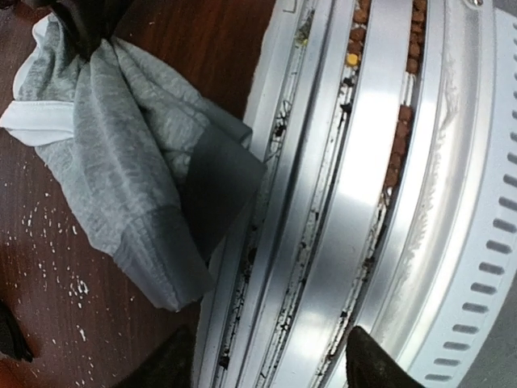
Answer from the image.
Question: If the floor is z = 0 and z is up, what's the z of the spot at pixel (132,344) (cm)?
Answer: 0.0 centimeters.

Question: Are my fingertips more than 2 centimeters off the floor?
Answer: Yes.

